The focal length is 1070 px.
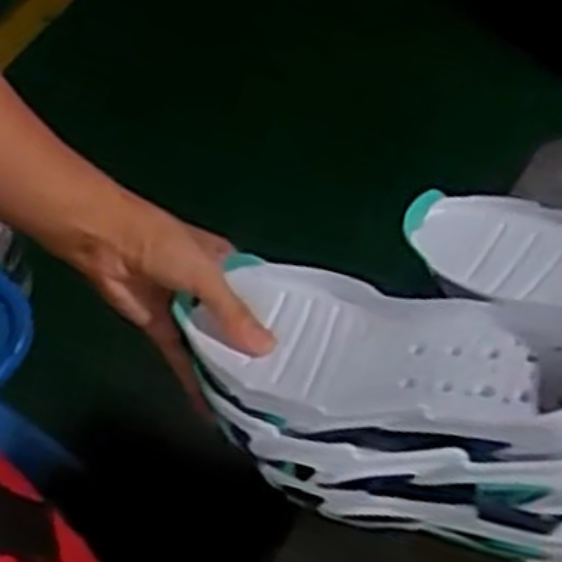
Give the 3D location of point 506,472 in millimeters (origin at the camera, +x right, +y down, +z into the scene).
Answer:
(106, 90, 526)

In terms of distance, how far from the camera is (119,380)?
4.268 ft

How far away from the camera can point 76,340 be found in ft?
4.249

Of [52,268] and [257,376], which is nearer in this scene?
[257,376]

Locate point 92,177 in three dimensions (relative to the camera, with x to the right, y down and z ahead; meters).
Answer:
(-0.103, -0.056, 0.574)

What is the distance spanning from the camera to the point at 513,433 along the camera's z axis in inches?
20.22

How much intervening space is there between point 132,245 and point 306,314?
0.109 metres

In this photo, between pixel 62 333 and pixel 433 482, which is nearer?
pixel 433 482

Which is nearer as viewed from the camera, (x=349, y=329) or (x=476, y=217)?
(x=349, y=329)

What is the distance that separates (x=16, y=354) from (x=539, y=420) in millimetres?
510

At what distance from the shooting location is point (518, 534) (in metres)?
0.554

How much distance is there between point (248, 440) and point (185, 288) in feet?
0.303

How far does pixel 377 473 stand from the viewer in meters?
0.546

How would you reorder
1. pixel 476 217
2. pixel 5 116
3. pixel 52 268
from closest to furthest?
1. pixel 5 116
2. pixel 476 217
3. pixel 52 268

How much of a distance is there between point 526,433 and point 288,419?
12.0 centimetres

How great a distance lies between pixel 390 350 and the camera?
582 millimetres

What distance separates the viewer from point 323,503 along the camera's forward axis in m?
0.577

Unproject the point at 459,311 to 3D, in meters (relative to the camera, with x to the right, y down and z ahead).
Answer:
(0.093, 0.015, 0.574)

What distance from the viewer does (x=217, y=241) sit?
0.633 metres

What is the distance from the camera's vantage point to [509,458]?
523mm

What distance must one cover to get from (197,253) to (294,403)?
105mm

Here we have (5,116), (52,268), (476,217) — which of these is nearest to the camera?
(5,116)

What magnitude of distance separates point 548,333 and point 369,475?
114 mm
